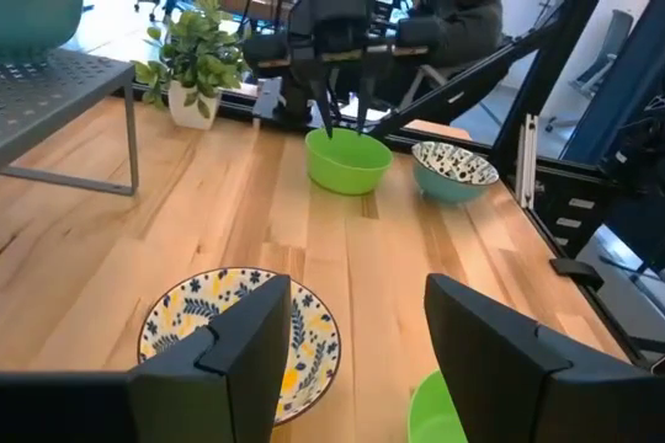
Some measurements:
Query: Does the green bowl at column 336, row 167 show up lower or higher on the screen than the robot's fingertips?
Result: higher
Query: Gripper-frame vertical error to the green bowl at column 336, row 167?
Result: down: 4.6 cm
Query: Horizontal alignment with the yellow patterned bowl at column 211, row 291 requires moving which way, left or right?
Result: left
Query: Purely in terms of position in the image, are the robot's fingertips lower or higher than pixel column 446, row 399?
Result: higher
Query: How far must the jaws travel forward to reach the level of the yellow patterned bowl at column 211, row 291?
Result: 15.0 cm
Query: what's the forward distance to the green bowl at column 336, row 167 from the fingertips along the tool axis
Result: 39.0 cm
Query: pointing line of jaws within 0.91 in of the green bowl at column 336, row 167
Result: no
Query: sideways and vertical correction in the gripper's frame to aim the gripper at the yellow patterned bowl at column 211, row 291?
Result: left: 9.0 cm / down: 8.3 cm
